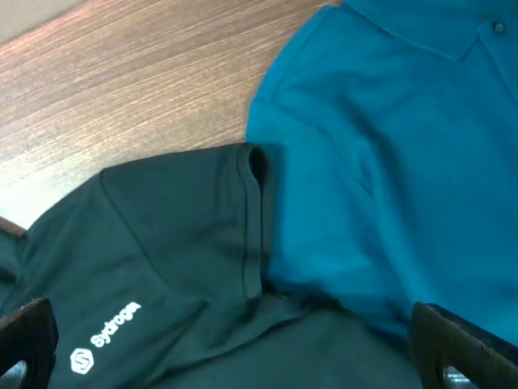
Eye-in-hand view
The left-right offset of the blue shirt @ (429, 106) with respect to the end effector is seventeen centimetres right.
Looking down the gripper's axis, the fingertips are behind the blue shirt by twenty-five centimetres.
